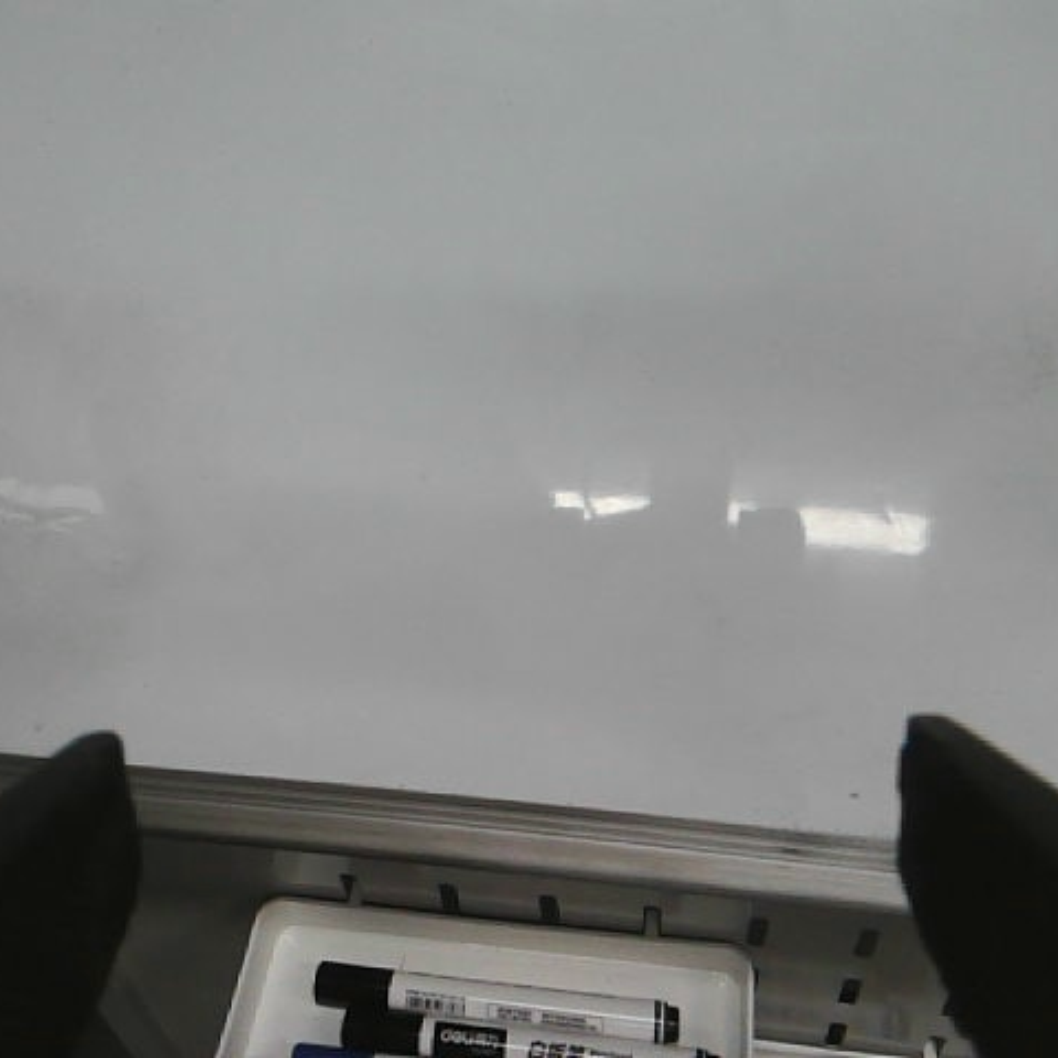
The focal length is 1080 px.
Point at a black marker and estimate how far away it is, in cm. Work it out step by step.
Pixel: (340, 986)
Opposite edges: (317, 981), (680, 1024)
Size in the image = sqrt((680 - 317)**2 + (1024 - 981)**2) = 366 px
Physical size ~ 14.4 cm
Depth = focal length * physical size / size in the image = 1080 * 14.4 / 366 = 42.5 cm
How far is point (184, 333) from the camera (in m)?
0.313
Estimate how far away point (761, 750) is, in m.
0.296
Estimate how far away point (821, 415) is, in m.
0.288
